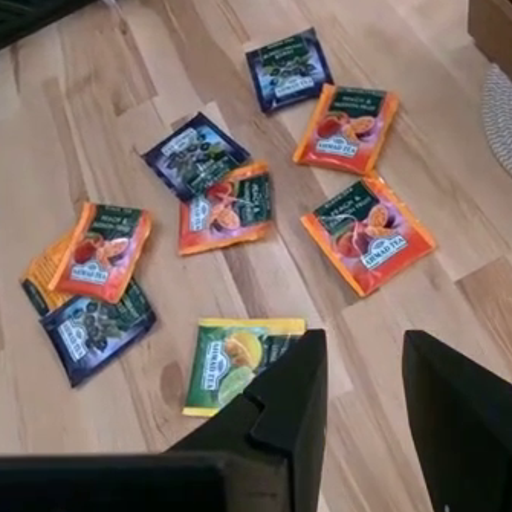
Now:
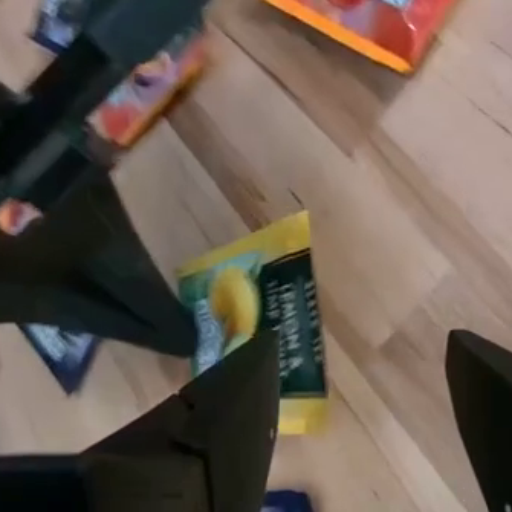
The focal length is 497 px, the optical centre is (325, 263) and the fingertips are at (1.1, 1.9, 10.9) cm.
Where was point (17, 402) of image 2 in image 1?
[8, 380]
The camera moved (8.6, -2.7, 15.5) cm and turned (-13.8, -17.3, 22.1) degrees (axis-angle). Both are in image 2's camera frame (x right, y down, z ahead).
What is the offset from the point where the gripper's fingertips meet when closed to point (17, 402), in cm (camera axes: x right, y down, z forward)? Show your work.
Match in image 1: (8, 380)
Lens distortion: small
Corrected for the turn = (8, 380) rotated by (13.8, 17.3, -22.1) degrees = (230, 321)
Disparity in x = 230 − 17 = 213 px
Pixels from centre = 230 − 325 = -95 px
Depth = (focal length × move right − pixels from centre × move ahead) ÷ disparity = (497 × 8.6 − (-95) × 15.5) ÷ 213 = (4274.2 − (-1472.5)) ÷ 213 = 5746.7 ÷ 213 = 27.0 cm
Right of the camera ≈ -17.0 cm
Down from the camera ≈ 7.6 cm
From the fingertips = (right, down, depth) − fingertips = (-17.0, 7.6, 27.0) − (1.1, 1.9, 10.9) = (-18.1, 5.7, 16.1) cm
If I closed now, would that point be between the fingertips? no
